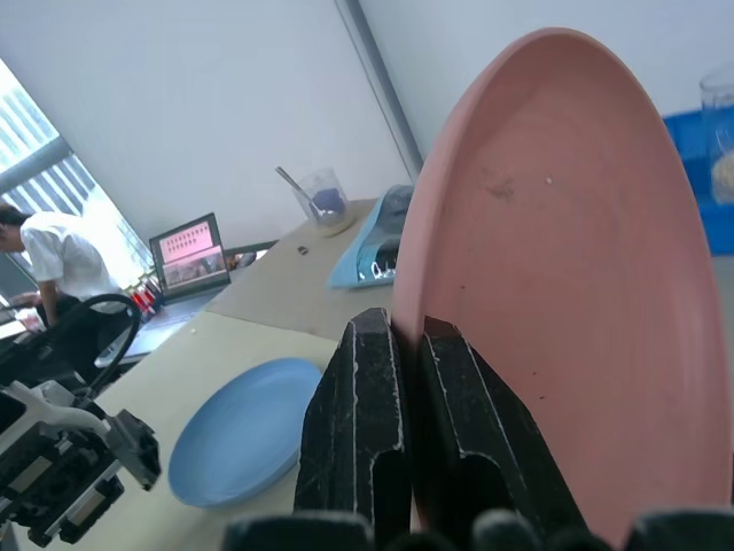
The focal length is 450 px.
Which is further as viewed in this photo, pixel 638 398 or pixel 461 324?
pixel 638 398

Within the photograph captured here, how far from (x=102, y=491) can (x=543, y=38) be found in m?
0.304

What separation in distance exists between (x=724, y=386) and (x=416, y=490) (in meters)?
0.178

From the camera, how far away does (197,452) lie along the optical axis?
493 millimetres

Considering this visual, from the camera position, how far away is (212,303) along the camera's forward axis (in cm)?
86.9

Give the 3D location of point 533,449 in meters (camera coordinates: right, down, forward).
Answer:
(0.024, 0.024, 0.061)

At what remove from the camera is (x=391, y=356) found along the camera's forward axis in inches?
2.86

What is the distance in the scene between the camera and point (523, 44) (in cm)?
12.1

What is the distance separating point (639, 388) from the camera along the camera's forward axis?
0.172m

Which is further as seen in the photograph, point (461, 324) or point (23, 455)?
point (23, 455)

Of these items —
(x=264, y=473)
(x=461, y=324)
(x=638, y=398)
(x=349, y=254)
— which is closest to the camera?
(x=461, y=324)

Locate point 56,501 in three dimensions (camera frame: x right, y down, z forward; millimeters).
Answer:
(-165, 122, 242)

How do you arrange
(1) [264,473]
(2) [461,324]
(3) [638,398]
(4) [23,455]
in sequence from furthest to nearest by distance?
1. (1) [264,473]
2. (4) [23,455]
3. (3) [638,398]
4. (2) [461,324]

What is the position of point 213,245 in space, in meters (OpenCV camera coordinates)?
(-0.399, -0.084, 1.225)

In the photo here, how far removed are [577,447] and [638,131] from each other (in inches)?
4.66

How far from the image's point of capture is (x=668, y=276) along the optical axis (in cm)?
18.7

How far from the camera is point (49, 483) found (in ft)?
0.798

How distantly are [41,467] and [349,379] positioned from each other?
0.264 m

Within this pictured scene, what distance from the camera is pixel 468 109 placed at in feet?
0.318

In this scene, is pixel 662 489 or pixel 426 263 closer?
pixel 426 263

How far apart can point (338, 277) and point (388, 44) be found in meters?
0.545

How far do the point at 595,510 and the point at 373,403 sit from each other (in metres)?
0.123

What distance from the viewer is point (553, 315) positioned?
0.147 m
